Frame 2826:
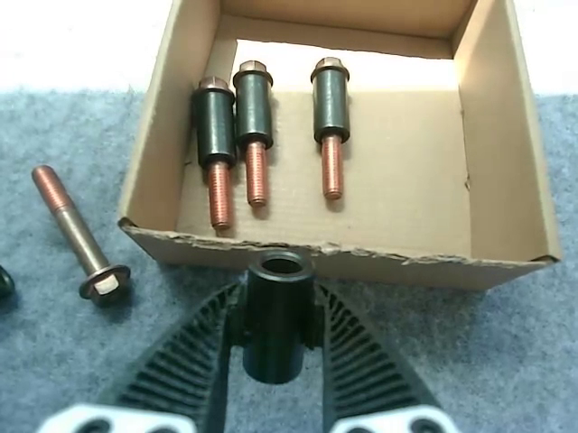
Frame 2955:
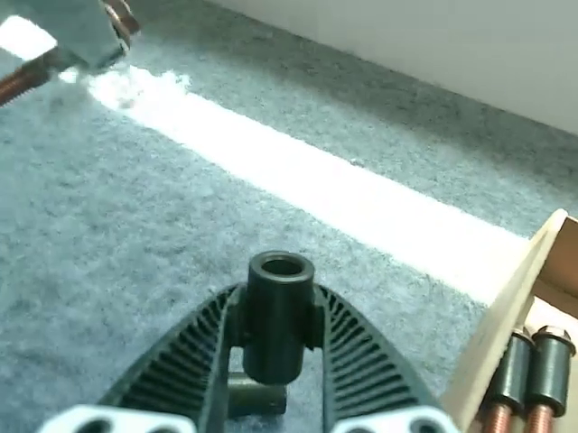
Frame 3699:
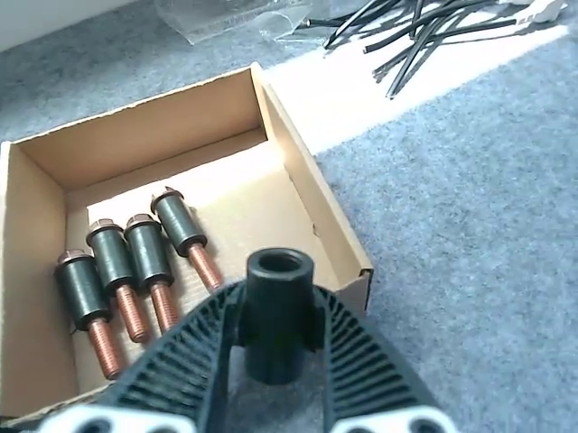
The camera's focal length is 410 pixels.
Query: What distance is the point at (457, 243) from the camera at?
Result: Maybe 0.227 meters.
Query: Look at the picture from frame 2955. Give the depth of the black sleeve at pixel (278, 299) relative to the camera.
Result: Around 0.112 meters.
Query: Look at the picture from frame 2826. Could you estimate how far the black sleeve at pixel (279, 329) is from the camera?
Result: The camera is 0.115 meters from the black sleeve at pixel (279, 329).
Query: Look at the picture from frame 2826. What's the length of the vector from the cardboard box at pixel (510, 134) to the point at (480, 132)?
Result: Around 0.027 meters, point to point.
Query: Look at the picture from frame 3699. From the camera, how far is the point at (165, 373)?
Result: It's roughly 0.087 meters from the lens.
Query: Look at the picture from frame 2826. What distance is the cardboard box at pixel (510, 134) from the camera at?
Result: It's roughly 0.176 meters from the lens.
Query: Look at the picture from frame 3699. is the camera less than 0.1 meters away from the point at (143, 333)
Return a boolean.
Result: false
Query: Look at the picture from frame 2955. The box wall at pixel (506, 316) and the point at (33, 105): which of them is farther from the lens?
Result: It would be the point at (33, 105).
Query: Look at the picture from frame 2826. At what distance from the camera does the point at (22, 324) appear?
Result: The depth is 0.168 meters.
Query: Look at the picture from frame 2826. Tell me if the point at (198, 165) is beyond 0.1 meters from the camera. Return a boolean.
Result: true
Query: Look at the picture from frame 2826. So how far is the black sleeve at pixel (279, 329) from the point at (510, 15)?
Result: approx 0.176 meters
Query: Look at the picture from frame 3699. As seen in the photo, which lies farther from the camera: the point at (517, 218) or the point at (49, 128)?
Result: It's the point at (49, 128).
